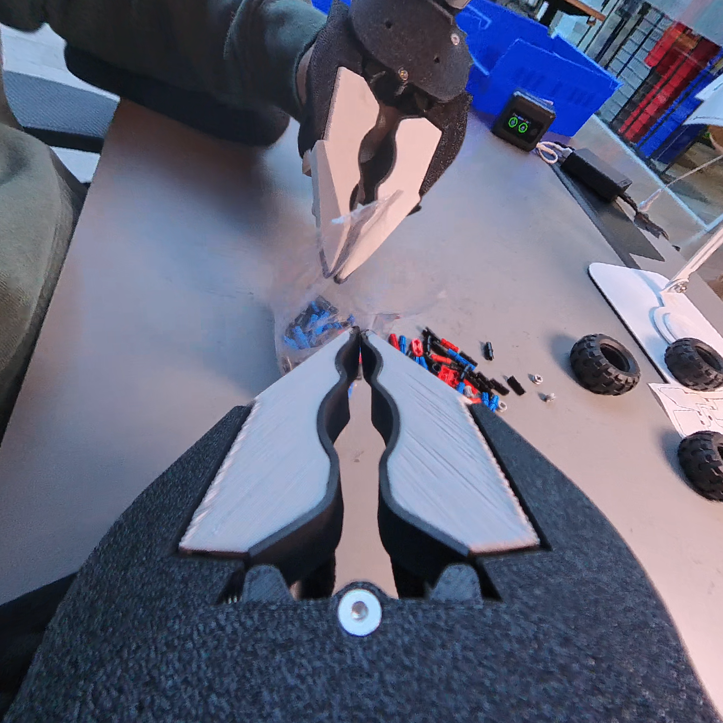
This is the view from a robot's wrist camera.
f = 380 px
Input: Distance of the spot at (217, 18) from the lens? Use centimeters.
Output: 27.0 centimeters
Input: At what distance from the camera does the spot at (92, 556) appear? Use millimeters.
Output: 62 millimeters
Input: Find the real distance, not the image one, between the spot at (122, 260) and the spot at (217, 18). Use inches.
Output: 7.4 inches
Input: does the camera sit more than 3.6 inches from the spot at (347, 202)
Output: yes
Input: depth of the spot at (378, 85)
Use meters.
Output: 0.209 meters
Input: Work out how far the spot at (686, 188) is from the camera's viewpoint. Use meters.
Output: 3.973 meters
